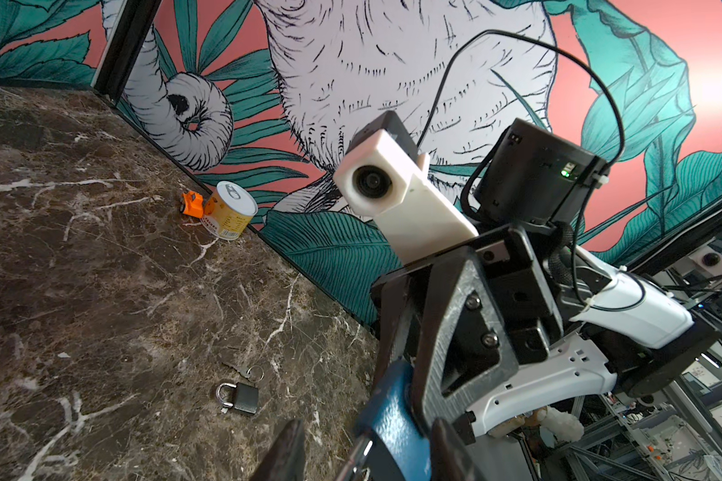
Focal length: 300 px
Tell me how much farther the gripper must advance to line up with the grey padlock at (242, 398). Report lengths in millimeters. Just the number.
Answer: 195
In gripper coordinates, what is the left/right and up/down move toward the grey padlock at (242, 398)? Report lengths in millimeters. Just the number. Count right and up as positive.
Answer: (-142, -211)
